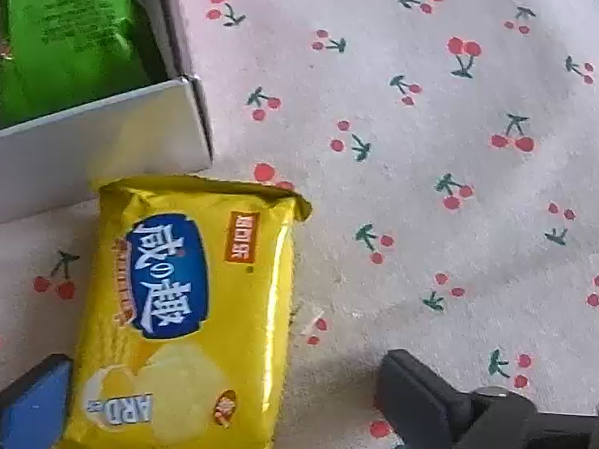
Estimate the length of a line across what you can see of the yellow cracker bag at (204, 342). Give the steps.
True size ≈ 5.2 cm
Edge pixels: (84, 316), (285, 361)
Size in pixels = √((285 - 84)² + (361 - 316)²) = 206 px
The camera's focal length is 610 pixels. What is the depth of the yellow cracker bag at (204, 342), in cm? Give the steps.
Depth = focal length × true size / size in pixels = 610 × 5.2 / 206 = 15.4 cm
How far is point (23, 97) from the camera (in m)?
0.164
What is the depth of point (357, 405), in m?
0.153
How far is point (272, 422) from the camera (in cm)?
13.6
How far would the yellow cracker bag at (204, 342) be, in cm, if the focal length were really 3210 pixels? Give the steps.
Depth = focal length × true size / size in pixels = 3210 × 5.2 / 206 = 81.0 cm
